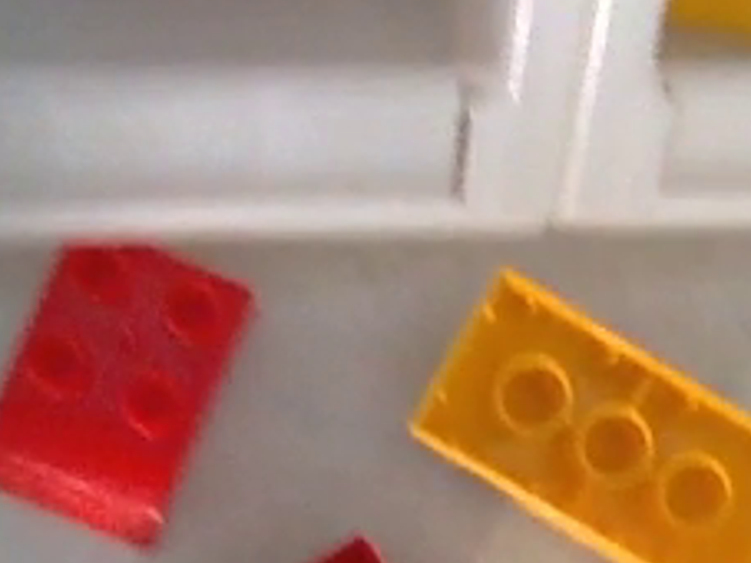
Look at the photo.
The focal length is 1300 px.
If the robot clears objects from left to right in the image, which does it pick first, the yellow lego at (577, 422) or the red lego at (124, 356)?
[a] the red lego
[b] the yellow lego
[a]
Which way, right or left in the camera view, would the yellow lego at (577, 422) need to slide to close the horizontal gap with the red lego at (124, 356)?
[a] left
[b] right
[a]
